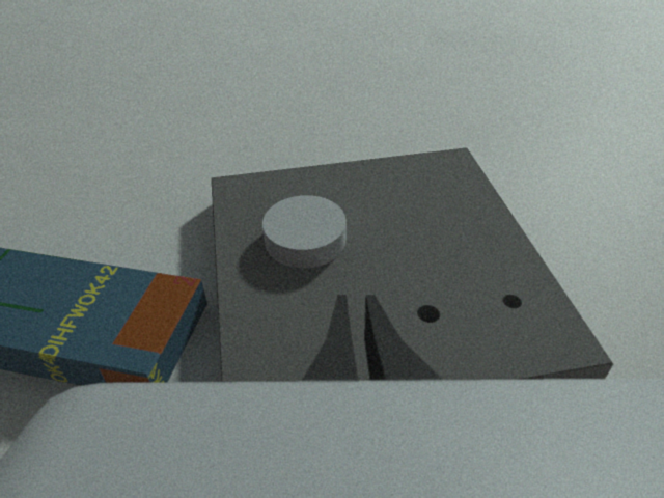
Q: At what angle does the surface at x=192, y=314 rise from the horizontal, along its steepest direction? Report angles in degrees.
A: approximately 90 deg
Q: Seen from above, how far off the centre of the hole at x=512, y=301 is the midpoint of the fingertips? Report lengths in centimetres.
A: approximately 5.9 cm
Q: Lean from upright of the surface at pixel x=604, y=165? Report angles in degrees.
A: approximately 90 deg
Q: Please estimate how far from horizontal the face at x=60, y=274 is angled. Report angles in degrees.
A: approximately 0 deg
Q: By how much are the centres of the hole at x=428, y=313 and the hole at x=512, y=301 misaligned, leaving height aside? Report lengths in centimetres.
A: approximately 2.9 cm
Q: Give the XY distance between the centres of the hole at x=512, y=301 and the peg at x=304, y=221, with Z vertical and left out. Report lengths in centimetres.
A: approximately 7.7 cm
